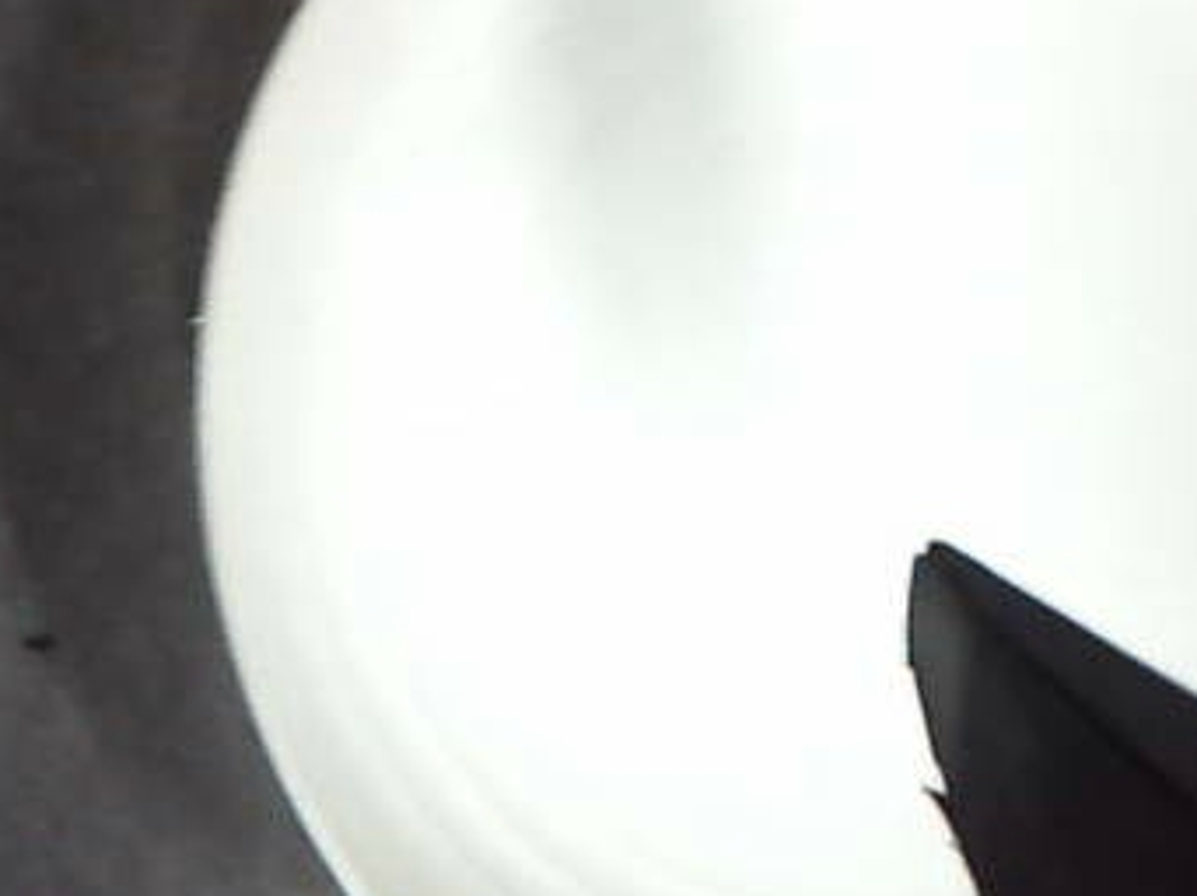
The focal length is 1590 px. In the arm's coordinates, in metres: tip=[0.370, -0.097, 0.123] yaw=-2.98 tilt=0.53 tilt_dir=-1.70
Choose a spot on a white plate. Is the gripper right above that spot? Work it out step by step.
White plate: at (904, 99)
Going straight down, the gripper lands at: (334, 538)
Gap right in the picture ≈ 0.086 m
Gap up in the picture ≈ 0.063 m
Picture right, in the arm's axes = (cos(yaw), sin(yaw)) = (cos(-2.98), sin(-2.98)) = (-0.987, -0.161)
Picture up, in the arm's axes = (-sin(yaw), cos(yaw)) = (0.161, -0.987)
Move = gap right × picture right + gap up × picture up = 0.086 × (-0.987, -0.161) + 0.063 × (0.161, -0.987) = (-0.075, -0.076) m
Target = tip + move = (0.370, -0.097) + (-0.075, -0.076) = (0.295, -0.173) m
Length of the move = √((-0.075)² + (-0.076)²) = 0.107 m
Lined up (within 0.02 m)? 0.107 ≥ 0.02, so no
